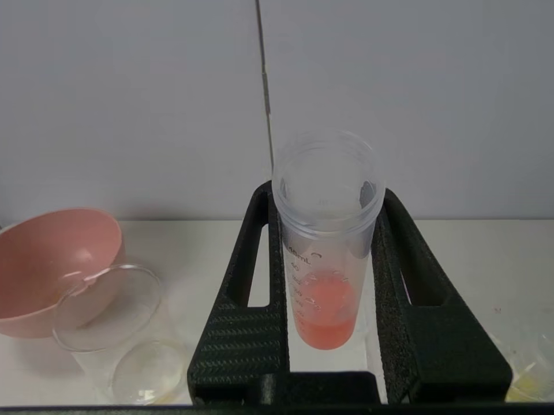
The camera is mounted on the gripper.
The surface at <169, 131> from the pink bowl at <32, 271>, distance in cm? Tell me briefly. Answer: Just about 21.9 cm.
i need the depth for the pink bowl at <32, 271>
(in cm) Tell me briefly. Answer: Roughly 42.7 cm from the viewpoint.
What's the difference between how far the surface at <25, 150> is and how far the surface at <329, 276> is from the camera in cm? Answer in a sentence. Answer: I'd say 34.2 cm.
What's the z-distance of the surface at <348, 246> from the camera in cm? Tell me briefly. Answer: Maybe 10.7 cm.
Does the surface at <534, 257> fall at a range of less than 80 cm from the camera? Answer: yep
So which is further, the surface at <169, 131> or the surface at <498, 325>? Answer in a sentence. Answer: It would be the surface at <169, 131>.
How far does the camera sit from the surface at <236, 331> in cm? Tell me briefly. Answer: 7.4 cm from the camera.
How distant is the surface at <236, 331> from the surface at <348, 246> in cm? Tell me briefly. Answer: roughly 4.5 cm
